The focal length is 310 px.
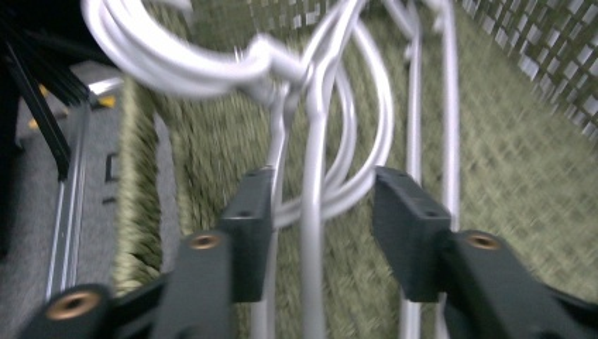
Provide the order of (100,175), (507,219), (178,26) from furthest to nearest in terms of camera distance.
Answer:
(100,175), (178,26), (507,219)

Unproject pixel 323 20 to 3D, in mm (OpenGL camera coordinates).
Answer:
(22, 133, -273)

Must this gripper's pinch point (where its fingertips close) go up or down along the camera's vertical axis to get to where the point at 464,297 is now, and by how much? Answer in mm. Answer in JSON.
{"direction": "down", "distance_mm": 18}

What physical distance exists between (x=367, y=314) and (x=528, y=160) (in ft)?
0.475

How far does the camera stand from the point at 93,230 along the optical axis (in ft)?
2.723

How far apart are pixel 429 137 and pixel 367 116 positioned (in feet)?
0.154

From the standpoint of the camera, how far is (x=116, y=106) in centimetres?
104.2

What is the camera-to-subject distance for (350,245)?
190 mm

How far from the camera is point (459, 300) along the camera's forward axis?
0.208 feet

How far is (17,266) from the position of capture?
31.43 inches

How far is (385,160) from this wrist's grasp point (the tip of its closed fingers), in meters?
0.114

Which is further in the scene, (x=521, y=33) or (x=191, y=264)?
(x=521, y=33)

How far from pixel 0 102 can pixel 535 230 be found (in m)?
1.197

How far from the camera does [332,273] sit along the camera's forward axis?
0.602 feet

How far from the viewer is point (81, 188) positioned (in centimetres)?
89.2

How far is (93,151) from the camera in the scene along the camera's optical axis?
37.55 inches

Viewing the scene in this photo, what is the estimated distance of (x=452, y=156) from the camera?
0.673 feet

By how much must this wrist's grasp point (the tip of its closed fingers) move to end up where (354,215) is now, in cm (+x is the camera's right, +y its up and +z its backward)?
(2.6, -2.2, -8.6)

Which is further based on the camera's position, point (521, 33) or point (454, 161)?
point (521, 33)

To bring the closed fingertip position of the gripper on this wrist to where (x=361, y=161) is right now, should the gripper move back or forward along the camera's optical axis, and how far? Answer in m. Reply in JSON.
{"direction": "forward", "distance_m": 0.103}

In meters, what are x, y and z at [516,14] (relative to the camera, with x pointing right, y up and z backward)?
(0.160, 0.113, -0.222)

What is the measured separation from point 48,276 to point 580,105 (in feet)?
3.456

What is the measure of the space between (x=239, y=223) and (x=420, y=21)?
257 millimetres

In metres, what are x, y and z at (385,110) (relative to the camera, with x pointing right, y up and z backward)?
(0.065, 0.044, -0.230)

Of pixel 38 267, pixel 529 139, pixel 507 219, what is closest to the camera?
pixel 507 219

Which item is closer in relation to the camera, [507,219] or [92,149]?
[507,219]

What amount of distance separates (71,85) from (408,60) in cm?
110.5
